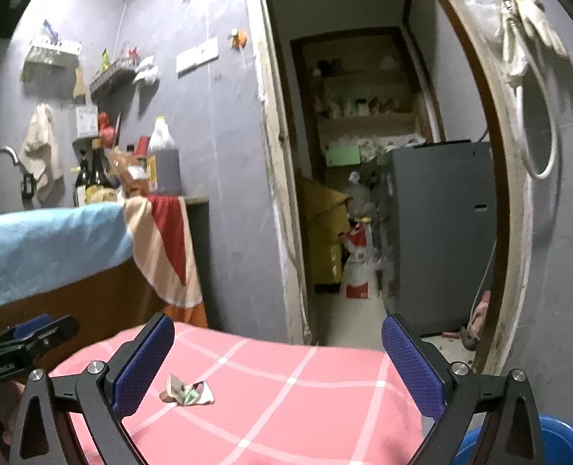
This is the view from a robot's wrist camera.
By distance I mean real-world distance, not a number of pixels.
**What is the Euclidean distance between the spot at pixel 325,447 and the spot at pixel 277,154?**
About 25.3in.

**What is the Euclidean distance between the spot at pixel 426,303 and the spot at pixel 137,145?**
About 51.1in.

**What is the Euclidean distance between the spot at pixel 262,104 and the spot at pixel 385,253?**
About 39.6in.

